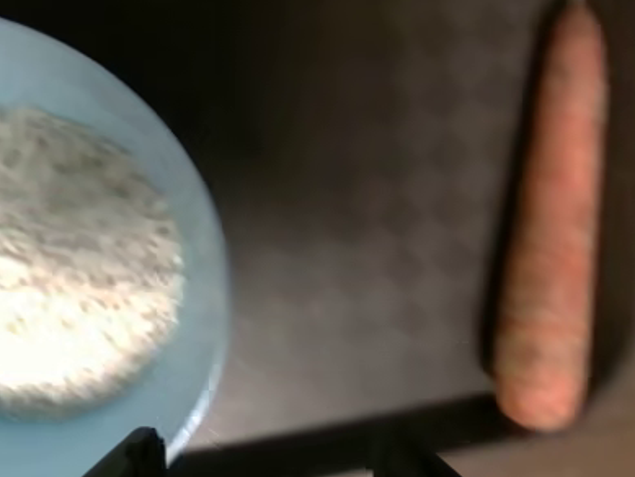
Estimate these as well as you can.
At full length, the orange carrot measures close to 0.129 m.
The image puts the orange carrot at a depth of 0.157 m.
